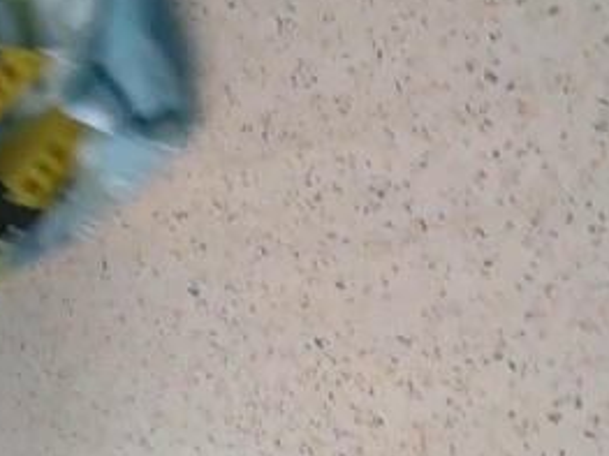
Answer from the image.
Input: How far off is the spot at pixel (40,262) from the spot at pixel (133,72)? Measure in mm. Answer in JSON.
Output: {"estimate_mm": 150}
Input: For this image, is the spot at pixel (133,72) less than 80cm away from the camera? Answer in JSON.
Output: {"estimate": true}
